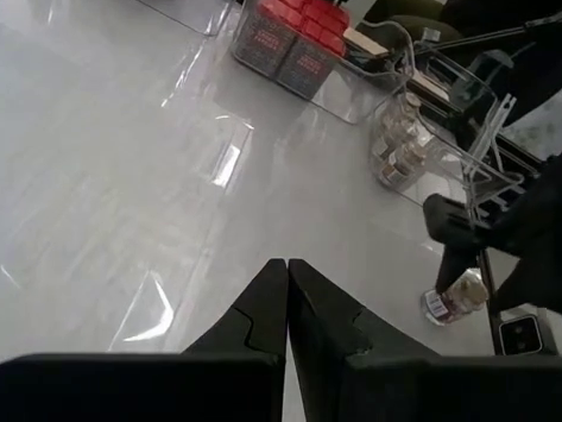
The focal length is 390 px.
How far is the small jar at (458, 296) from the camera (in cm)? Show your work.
Actual span: about 7.0 cm
Edge pixels: (425, 315), (483, 284)
Span in the image = sqrt((483 - 425)^2 + (315 - 284)^2) = 66 px
Distance = focal length * actual span / span in the image = 390 * 7.0 / 66 = 41.4 cm
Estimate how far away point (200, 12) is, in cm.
56.9
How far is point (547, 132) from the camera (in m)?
2.398
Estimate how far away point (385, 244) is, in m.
0.468
